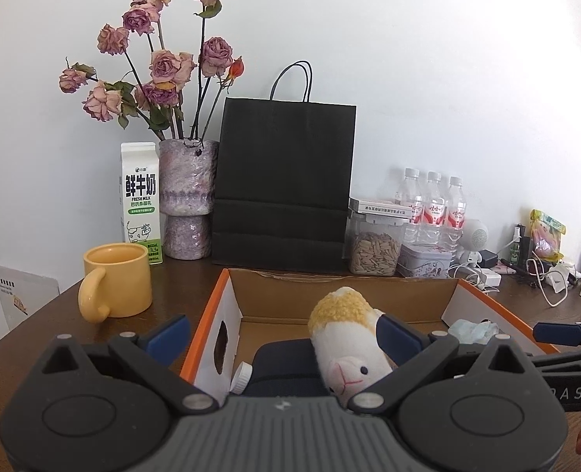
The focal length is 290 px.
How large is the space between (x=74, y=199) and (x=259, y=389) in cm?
74.4

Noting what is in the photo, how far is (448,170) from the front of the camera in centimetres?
64.0

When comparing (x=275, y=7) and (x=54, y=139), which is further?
(x=54, y=139)

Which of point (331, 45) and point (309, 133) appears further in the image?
point (331, 45)

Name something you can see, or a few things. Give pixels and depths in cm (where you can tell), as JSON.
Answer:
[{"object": "milk carton", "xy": [140, 203], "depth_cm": 48.2}, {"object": "seed jar", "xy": [374, 250], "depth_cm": 55.7}, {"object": "black paper bag", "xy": [284, 187], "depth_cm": 53.8}, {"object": "yellow mug", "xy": [116, 281], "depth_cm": 31.0}, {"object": "cardboard box", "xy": [206, 310]}, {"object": "white cap", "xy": [241, 375], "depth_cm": 21.9}]

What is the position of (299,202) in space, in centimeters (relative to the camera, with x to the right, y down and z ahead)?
(1.7, -6.2, 54.2)

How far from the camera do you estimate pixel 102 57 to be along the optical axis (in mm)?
546

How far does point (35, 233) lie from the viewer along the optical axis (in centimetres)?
65.1

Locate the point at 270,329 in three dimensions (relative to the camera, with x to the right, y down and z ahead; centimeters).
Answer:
(-2.4, 11.5, 34.5)

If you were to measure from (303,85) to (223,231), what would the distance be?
1.193 feet

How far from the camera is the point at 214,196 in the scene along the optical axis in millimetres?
557

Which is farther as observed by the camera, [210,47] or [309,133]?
[309,133]

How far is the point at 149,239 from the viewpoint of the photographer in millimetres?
507

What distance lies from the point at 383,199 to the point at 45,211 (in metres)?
0.944

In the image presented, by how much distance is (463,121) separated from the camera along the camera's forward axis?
611 millimetres

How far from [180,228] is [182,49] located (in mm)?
434

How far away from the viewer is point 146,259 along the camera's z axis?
1.147 feet

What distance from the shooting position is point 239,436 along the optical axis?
0.046 m
